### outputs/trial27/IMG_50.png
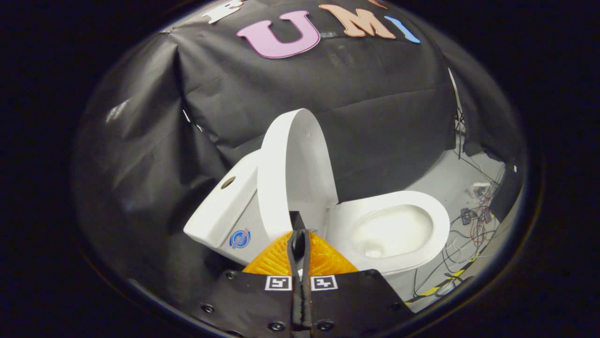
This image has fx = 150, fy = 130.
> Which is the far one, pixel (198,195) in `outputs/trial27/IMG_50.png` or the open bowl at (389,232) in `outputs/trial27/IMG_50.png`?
open bowl at (389,232) in `outputs/trial27/IMG_50.png`
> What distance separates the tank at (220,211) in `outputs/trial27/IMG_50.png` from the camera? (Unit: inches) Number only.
9.6
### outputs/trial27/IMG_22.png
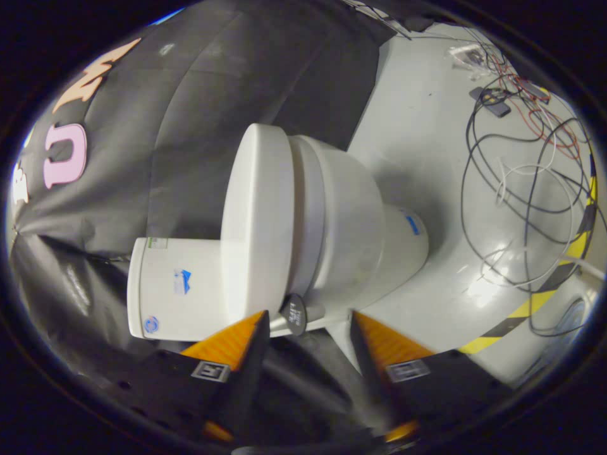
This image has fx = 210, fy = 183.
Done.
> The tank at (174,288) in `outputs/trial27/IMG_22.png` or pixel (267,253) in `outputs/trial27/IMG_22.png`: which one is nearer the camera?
pixel (267,253) in `outputs/trial27/IMG_22.png`
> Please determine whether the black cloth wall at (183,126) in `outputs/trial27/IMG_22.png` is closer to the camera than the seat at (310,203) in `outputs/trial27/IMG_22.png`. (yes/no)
No.
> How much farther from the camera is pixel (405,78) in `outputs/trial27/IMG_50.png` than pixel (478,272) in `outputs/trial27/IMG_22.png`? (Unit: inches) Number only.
4.6
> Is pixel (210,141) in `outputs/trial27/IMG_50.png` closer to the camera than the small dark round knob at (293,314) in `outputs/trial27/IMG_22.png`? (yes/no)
No.
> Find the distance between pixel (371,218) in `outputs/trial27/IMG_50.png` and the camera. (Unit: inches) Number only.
18.8
